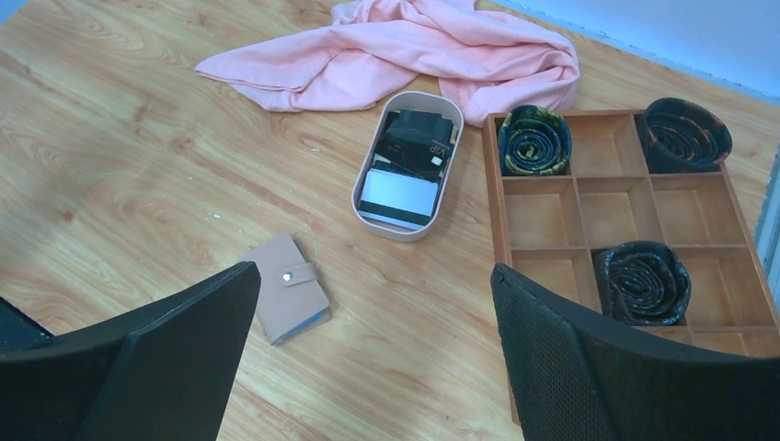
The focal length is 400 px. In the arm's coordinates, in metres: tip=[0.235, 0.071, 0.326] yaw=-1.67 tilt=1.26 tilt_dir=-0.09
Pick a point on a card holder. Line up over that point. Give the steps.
Card holder: pixel (293, 303)
Going straight down, the gripper lands at: (386, 344)
Gap right in the image ≈ -0.102 m
Gap up in the image ≈ 0.041 m
Image right, in the arm's axes = (cos(yaw), sin(yaw)) = (cos(-1.67), sin(-1.67)) = (-0.099, -0.995)
Image up, in the arm's axes = (-sin(yaw), cos(yaw)) = (0.995, -0.099)
Move = gap right × image right + gap up × image up = -0.102 × (-0.099, -0.995) + 0.041 × (0.995, -0.099) = (0.051, 0.097) m
Target = tip + move = (0.235, 0.071) + (0.051, 0.097) = (0.286, 0.168) m
Distance to move = √(0.051² + 0.097²) = 0.110 m
Lined up already (within 0.02 m)? 0.110 ≥ 0.02, so no
